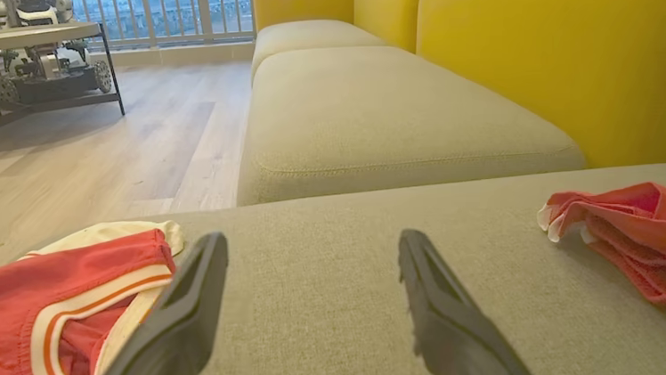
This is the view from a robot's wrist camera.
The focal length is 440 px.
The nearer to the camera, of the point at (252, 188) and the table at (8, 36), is the point at (252, 188).
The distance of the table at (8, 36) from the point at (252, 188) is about 176 cm.
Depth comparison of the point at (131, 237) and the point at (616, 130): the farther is the point at (616, 130).
